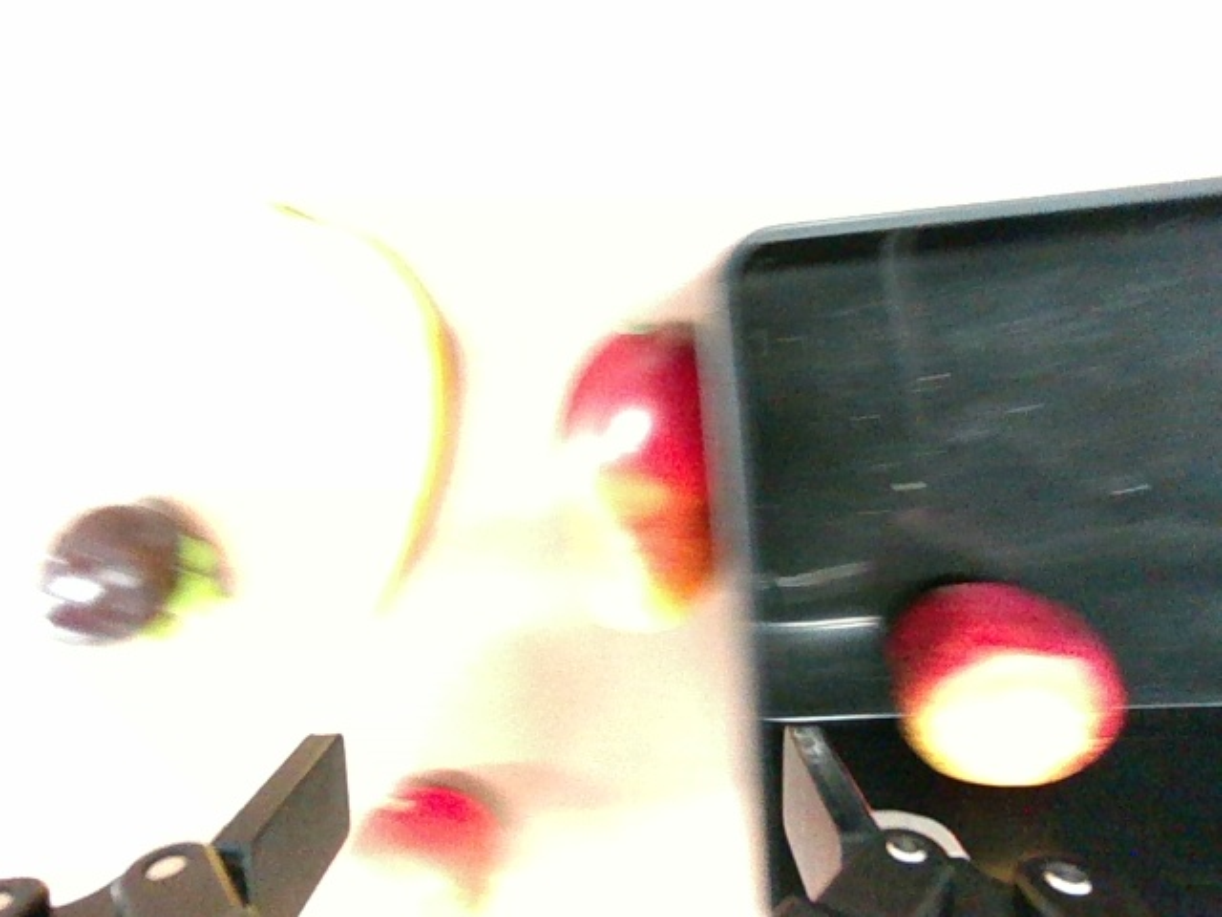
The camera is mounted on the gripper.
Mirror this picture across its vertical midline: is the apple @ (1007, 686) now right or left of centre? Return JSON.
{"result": "left"}
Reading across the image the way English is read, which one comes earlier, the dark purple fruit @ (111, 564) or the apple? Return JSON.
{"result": "the dark purple fruit"}
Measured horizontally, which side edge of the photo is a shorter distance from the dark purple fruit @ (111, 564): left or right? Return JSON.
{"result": "left"}
